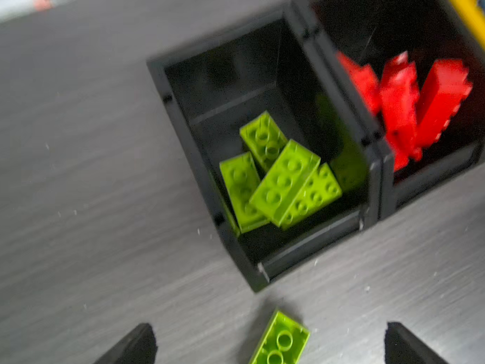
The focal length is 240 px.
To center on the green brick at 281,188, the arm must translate right.
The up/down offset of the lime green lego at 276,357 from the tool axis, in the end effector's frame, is 10.1 cm down.
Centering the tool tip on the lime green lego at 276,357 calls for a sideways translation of 0.9 cm to the right.
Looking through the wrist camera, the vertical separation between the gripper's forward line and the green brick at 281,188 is 1.1 cm up.
